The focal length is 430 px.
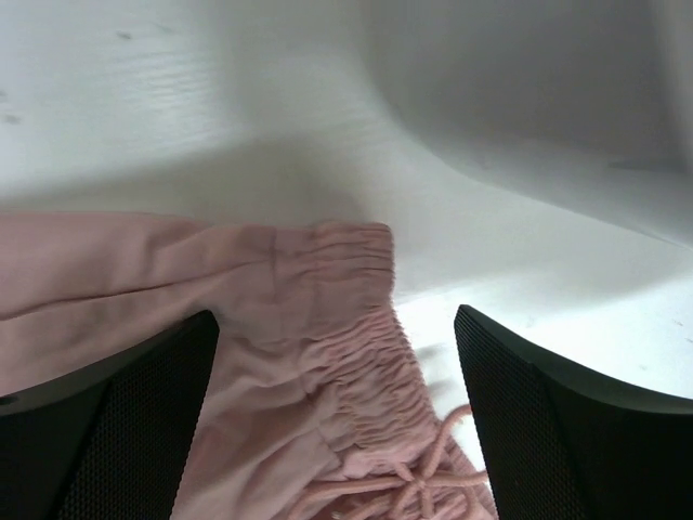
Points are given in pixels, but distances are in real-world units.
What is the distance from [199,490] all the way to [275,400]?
0.041 meters

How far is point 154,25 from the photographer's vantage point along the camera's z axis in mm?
143

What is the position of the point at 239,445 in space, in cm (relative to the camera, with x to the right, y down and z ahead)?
(-4.1, 6.9, 16.0)

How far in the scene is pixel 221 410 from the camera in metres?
0.158

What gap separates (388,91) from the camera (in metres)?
0.169

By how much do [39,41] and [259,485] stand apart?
17.3 centimetres

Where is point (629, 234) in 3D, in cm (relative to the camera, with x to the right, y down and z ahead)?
(14.7, -1.5, 22.0)

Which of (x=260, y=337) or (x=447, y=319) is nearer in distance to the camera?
(x=260, y=337)

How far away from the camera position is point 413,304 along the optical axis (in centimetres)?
19.7

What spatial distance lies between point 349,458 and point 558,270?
13.6cm

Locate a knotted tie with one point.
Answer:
(417,481)

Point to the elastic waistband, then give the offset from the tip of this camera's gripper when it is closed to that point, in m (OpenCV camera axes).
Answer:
[363, 314], offset (0.011, 0.001, 0.020)

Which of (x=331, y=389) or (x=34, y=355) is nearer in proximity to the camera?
(x=34, y=355)

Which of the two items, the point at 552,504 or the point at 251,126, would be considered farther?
the point at 251,126

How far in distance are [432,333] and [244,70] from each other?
0.454 feet

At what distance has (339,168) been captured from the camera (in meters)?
0.172

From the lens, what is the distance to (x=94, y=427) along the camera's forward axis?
0.257 feet

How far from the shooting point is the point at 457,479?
19.5cm

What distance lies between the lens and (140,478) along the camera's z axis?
0.095 meters
